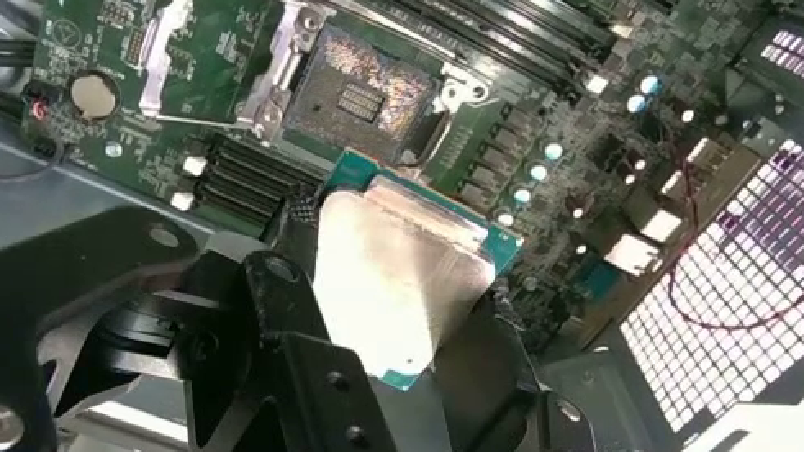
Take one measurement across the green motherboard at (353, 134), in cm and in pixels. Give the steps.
Physical span ≈ 32.3 cm
Opposite edges: (31, 134), (711, 134)
Apparent span = 711 - 31 = 680 px
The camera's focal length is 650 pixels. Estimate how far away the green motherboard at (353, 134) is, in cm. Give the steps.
Depth = focal length * physical span / apparent span = 650 * 32.3 / 680 = 30.9 cm
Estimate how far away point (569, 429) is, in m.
0.111
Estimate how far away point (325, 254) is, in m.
0.143
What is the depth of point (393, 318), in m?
0.153
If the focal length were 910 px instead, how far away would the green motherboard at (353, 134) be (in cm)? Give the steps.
Depth = focal length * physical span / apparent span = 910 * 32.3 / 680 = 43.2 cm
